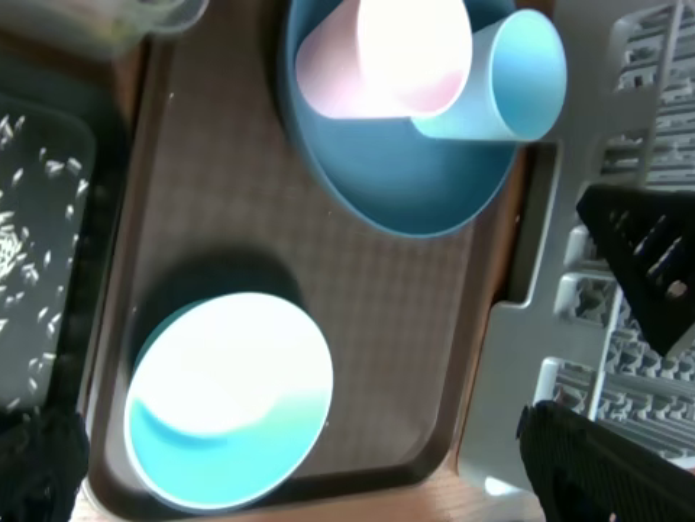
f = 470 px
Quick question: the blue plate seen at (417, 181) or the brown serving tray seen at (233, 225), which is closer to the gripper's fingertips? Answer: brown serving tray
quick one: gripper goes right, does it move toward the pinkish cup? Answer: Yes
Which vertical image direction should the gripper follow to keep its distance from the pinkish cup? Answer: down
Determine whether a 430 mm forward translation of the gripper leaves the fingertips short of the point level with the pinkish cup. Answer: No
